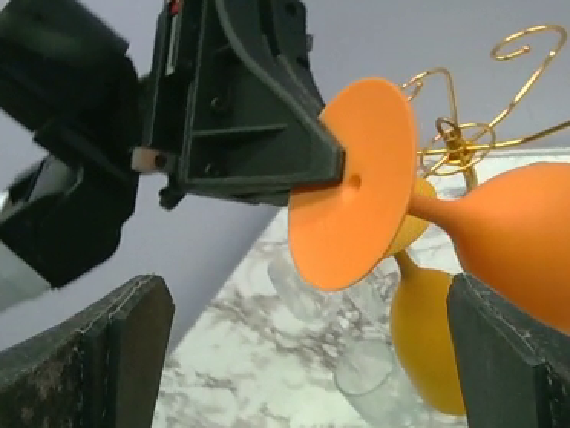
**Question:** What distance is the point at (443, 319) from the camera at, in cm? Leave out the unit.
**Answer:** 38.7

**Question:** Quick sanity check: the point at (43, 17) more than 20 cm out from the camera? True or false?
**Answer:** True.

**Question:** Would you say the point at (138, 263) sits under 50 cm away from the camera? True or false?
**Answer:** False.

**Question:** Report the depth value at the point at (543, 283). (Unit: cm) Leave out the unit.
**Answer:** 20.0

